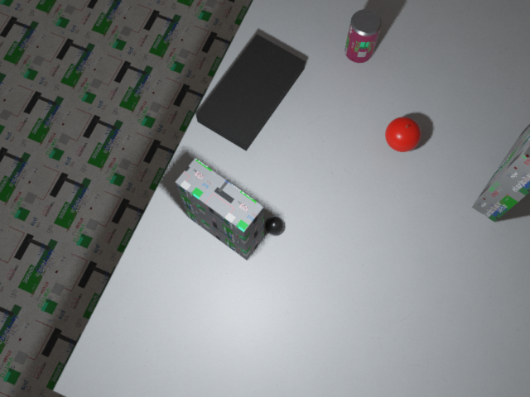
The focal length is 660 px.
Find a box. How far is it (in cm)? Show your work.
Location: (251, 92)
Endpoints: (219, 135), (281, 48)
Apparent size = √((281 - 219)² + (135 - 48)²) = 107 px
Physical size ≈ 24.7 cm
Depth = focal length × physical size / apparent size = 660 × 24.7 / 107 = 152.4 cm
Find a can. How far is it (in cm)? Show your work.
Location: (363, 35)
Endpoints: (354, 61), (369, 10)
Apparent size = √((369 - 354)² + (61 - 10)²) = 53 px
Physical size ≈ 12.3 cm
Depth = focal length × physical size / apparent size = 660 × 12.3 / 53 = 153.2 cm
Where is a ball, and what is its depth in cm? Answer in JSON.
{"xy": [274, 225], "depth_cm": 135.0}
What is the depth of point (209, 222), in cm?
128.2
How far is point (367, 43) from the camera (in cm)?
143.1
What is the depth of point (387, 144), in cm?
142.7
